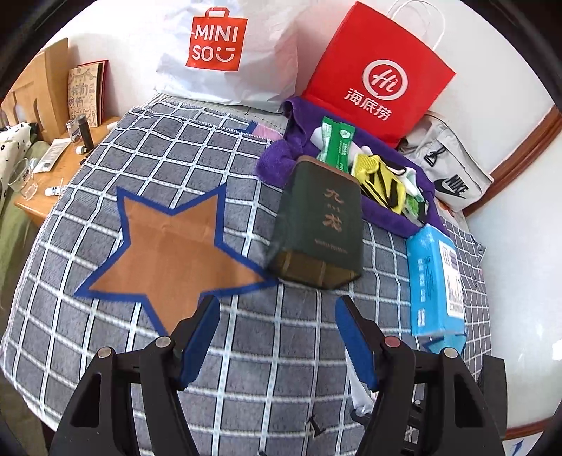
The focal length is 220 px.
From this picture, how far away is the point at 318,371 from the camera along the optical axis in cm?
18.0

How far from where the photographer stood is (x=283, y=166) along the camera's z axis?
23.4 centimetres

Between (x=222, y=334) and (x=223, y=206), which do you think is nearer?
(x=222, y=334)

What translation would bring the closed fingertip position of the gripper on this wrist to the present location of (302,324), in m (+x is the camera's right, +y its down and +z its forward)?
(0.025, 0.044, 0.068)

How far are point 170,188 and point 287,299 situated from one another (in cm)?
17.1

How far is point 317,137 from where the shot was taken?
310mm

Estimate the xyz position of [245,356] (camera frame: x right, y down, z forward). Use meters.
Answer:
(-0.028, 0.097, 0.167)

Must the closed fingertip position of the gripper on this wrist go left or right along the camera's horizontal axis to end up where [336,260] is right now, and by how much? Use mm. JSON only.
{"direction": "right", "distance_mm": 48}

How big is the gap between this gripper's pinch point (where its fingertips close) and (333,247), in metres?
0.07

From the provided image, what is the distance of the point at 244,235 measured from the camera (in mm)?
217

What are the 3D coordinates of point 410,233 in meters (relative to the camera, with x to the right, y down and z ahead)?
(0.208, -0.017, 0.291)

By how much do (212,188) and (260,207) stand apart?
0.06 meters

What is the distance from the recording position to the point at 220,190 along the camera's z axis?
0.764 feet

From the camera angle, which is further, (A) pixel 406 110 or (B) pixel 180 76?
(A) pixel 406 110

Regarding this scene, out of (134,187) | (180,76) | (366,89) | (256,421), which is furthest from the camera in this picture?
(366,89)

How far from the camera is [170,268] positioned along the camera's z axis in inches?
7.02

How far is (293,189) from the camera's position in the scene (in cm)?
19.5

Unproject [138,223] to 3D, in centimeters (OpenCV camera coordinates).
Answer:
(-13.8, -2.0, 18.2)

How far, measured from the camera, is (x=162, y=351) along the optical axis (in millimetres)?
65

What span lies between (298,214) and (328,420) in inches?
8.15

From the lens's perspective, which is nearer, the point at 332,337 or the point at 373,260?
the point at 332,337

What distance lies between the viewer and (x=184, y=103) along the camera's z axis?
27.9cm

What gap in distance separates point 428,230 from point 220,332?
0.30 m

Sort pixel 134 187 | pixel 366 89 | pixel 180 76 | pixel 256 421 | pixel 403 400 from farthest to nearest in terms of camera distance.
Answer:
1. pixel 366 89
2. pixel 180 76
3. pixel 134 187
4. pixel 256 421
5. pixel 403 400

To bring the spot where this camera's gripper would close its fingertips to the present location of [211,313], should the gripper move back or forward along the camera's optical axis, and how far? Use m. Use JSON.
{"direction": "back", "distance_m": 0.028}

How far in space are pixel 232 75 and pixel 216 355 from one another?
346mm

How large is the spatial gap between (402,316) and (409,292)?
4.2 cm
